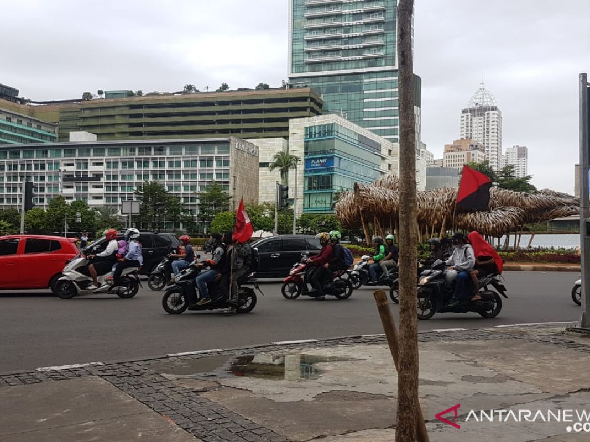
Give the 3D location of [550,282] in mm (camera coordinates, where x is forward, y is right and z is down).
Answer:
(20657, 8845, 2117)

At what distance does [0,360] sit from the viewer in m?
7.12

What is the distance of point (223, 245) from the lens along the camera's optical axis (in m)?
11.6

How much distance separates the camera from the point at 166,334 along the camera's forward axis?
9.13 metres

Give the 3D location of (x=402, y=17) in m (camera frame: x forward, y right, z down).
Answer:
(3.56, 0.64, -1.21)

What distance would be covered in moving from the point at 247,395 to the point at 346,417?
1058mm

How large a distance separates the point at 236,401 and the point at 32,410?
1.67 meters

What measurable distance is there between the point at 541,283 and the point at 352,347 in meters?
14.0

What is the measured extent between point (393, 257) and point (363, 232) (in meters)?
21.9

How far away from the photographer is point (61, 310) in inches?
471

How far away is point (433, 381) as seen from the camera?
19.9 ft

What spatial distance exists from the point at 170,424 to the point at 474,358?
408cm

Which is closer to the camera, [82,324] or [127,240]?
[82,324]

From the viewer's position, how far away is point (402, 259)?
133 inches

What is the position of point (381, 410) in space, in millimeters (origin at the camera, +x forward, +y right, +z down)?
(5043, 729, 1591)

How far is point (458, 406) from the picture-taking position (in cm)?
515

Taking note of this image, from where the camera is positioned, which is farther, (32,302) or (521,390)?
(32,302)

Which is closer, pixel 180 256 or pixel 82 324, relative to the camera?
pixel 82 324

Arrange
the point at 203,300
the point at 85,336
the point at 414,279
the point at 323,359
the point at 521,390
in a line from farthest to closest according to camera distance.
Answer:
1. the point at 203,300
2. the point at 85,336
3. the point at 323,359
4. the point at 521,390
5. the point at 414,279

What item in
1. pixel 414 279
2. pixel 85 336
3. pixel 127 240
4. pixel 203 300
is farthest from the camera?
pixel 127 240

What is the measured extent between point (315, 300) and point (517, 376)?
8755 mm

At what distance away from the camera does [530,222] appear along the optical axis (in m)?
31.6

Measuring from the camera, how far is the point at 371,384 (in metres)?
5.93
